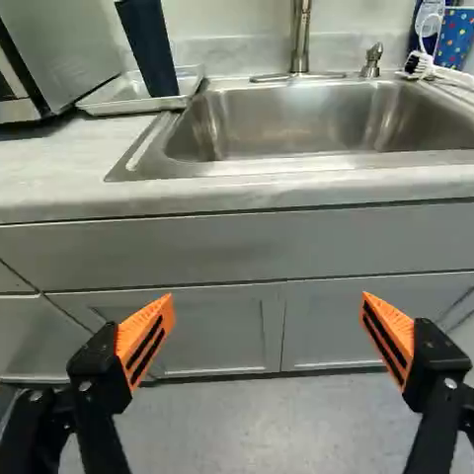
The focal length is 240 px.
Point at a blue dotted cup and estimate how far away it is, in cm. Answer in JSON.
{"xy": [463, 20], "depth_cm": 51.6}
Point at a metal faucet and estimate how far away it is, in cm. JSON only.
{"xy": [300, 27], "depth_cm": 53.0}
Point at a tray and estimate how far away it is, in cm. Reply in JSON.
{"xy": [124, 94], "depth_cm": 61.3}
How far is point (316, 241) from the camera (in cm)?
34.2
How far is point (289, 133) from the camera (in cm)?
67.9
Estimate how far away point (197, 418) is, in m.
0.819
